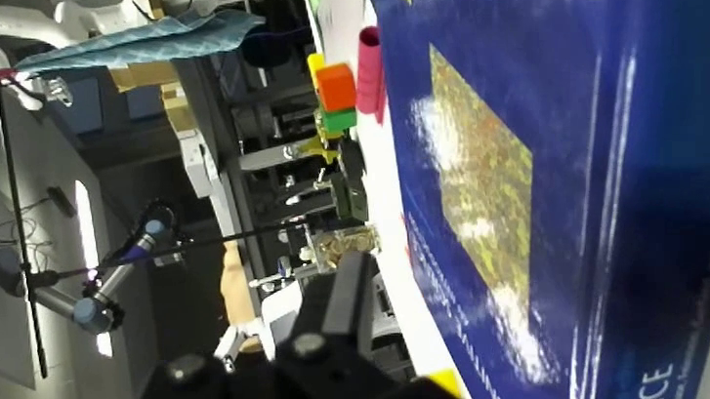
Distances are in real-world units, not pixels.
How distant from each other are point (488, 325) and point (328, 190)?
4282 mm

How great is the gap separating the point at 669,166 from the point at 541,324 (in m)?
0.075

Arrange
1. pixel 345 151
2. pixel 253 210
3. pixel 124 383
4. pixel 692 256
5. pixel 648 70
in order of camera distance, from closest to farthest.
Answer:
pixel 648 70 < pixel 692 256 < pixel 345 151 < pixel 253 210 < pixel 124 383

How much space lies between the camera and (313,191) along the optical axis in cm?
451.3

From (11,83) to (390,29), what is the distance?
211.6 centimetres

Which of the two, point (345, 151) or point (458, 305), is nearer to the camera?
point (458, 305)

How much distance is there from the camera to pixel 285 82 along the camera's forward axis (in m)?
5.178

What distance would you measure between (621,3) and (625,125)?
23 millimetres

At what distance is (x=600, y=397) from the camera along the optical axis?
16.8 centimetres

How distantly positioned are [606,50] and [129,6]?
2.830 meters

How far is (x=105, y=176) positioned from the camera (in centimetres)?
579.0

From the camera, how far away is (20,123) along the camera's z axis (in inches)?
185.76

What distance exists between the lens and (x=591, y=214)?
0.139 m

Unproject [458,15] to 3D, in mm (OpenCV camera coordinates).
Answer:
(29, -51, 183)

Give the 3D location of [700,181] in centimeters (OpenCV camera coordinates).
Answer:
(6.9, -0.4, 12.8)

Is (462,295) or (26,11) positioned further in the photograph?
(26,11)

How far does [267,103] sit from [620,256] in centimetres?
530.3

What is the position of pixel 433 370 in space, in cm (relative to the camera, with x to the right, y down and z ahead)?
(11.5, 24.7, 96.2)

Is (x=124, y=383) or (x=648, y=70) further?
(x=124, y=383)

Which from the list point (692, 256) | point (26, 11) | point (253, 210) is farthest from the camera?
point (253, 210)

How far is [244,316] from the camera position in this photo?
3.144 m

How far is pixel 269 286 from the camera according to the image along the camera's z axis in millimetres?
2747

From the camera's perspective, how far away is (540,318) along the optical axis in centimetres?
18.4
